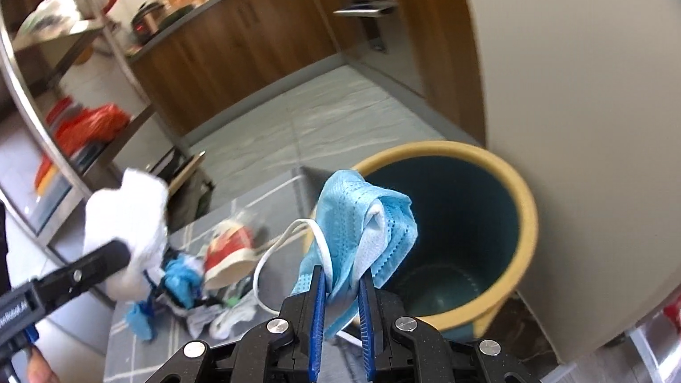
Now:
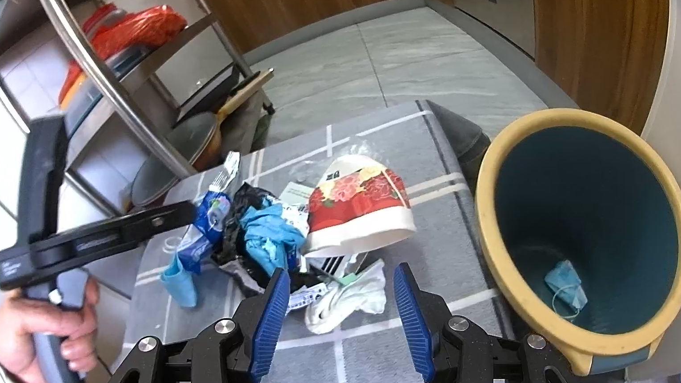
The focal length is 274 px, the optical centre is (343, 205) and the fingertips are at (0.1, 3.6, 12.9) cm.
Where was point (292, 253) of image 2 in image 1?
[194, 285]
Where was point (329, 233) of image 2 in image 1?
[212, 270]
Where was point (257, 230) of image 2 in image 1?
[169, 272]
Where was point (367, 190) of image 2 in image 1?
[231, 241]
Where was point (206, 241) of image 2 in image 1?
[150, 289]
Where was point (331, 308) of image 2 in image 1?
[224, 321]
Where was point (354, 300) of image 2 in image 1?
[237, 314]
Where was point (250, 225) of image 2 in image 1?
[167, 270]
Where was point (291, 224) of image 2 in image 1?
[190, 267]
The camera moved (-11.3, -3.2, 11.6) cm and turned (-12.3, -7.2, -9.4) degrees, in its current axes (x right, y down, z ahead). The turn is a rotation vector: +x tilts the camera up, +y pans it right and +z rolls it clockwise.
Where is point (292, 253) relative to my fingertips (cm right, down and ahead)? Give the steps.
Same point in image 1: (194, 285)
Lens distortion: too large to triangulate
Depth by eye ≈ 20.8 cm
Right of the camera = (x − centre x) × depth / focal length = (292 − 343) × 20.8 / 274 = -3.9 cm
Down from the camera = (y − centre y) × depth / focal length = (253 − 205) × 20.8 / 274 = 3.6 cm
From the fingertips = (right, down, depth) − fingertips = (-3.9, 3.6, 20.8) − (0.1, 3.6, 12.9) = (-4.0, 0.0, 7.9) cm
Between the fingers? no
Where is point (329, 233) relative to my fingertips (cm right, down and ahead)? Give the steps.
Same point in image 1: (212, 270)
Lens distortion: too large to triangulate
Depth by eye ≈ 20.8 cm
Right of the camera = (x − centre x) × depth / focal length = (329 − 343) × 20.8 / 274 = -1.1 cm
Down from the camera = (y − centre y) × depth / focal length = (233 − 205) × 20.8 / 274 = 2.1 cm
From the fingertips = (right, down, depth) − fingertips = (-1.1, 2.1, 20.8) − (0.1, 3.6, 12.9) = (-1.2, -1.5, 7.9) cm
Between the fingers? no
